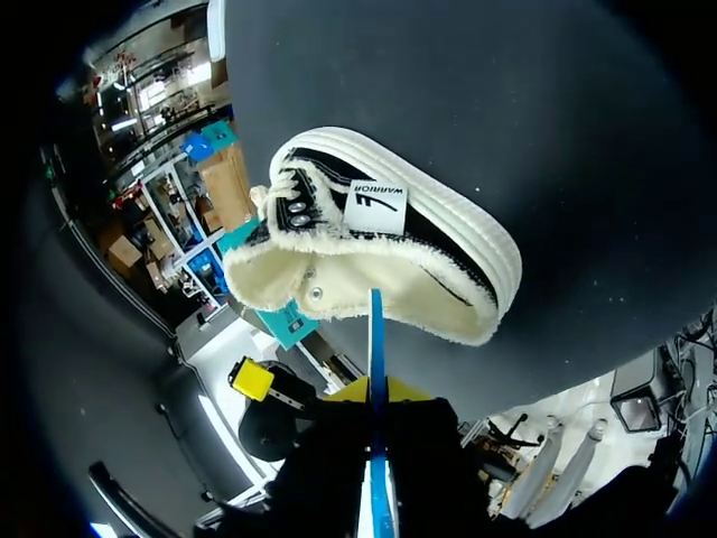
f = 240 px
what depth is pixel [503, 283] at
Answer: That's 11.8 centimetres.
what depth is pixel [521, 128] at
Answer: That's 8.1 centimetres.
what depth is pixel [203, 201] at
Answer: That's 221.0 centimetres.
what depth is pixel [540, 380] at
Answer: That's 16.0 centimetres.
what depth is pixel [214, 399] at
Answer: That's 276.6 centimetres.
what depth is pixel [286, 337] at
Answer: That's 66.3 centimetres.
